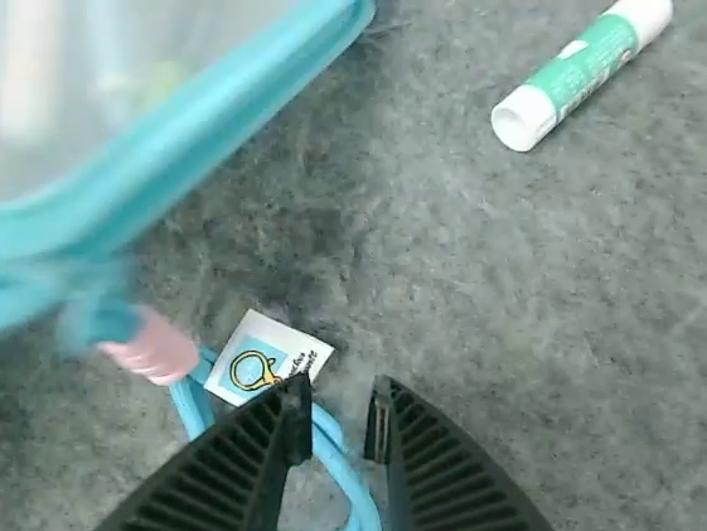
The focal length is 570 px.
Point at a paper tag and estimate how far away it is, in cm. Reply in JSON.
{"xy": [267, 361], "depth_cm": 18.7}
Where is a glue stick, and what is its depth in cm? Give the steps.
Location: (581, 70)
Edge pixels: (565, 47), (599, 86)
Size in the image = sqrt((599 - 565)^2 + (86 - 47)^2) = 52 px
Actual size ≈ 1.9 cm
Distance = focal length * actual size / size in the image = 570 * 1.9 / 52 = 20.8 cm
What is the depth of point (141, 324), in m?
0.128
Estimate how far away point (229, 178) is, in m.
0.204
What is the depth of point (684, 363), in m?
0.195
